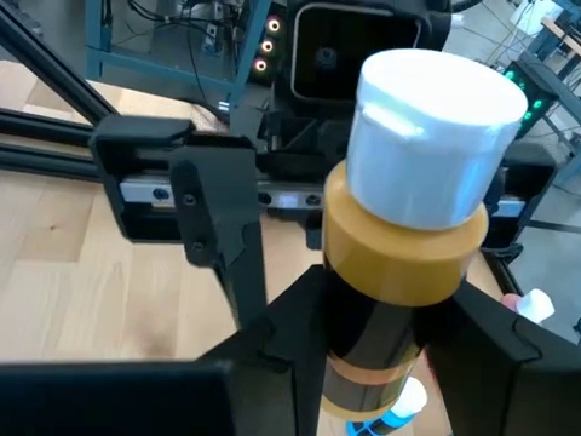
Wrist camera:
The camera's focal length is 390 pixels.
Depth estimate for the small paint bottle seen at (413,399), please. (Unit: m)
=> 0.321 m, roughly.
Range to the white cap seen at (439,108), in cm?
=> The camera is 6.0 cm from the white cap seen at (439,108).
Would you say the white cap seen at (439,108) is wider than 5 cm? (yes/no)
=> No.
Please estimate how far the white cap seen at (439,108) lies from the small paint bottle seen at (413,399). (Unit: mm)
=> Straight line: 312 mm.
